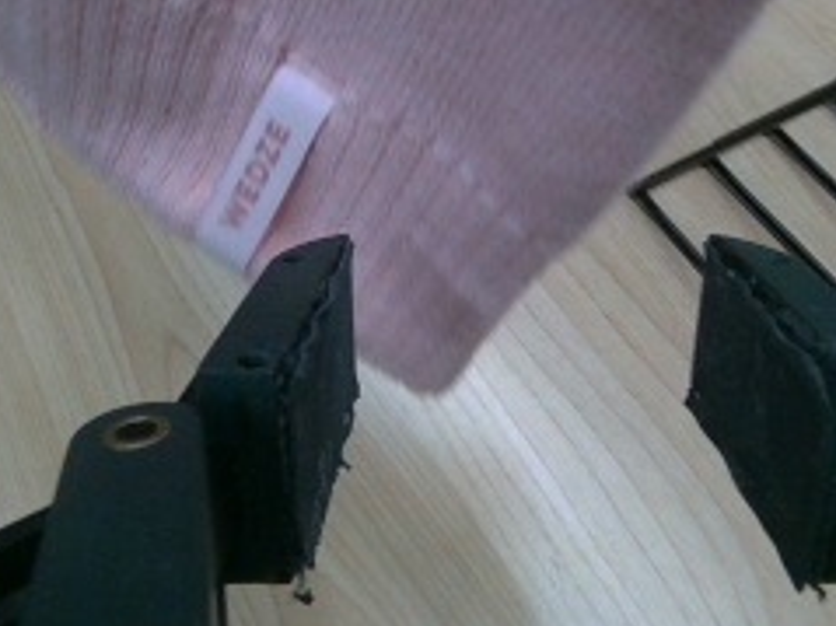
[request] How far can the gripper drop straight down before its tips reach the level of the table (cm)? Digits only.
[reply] 11.9
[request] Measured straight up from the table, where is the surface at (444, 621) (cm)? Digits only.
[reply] 0.0
